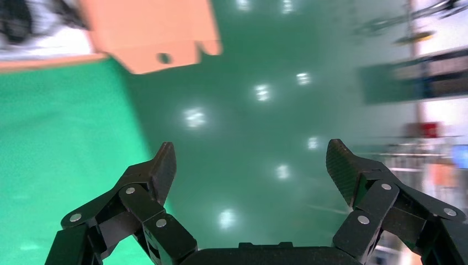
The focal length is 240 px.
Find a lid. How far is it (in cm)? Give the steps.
Location: (149, 33)
Edges: (90, 36), (218, 36)
Span in the image = 218 - 90 = 128 px
Real span ≈ 24.6 cm
Distance = focal length × real span / span in the image = 240 × 24.6 / 128 = 46.1 cm
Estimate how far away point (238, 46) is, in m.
0.556
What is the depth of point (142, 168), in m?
0.119
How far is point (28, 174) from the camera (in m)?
0.320
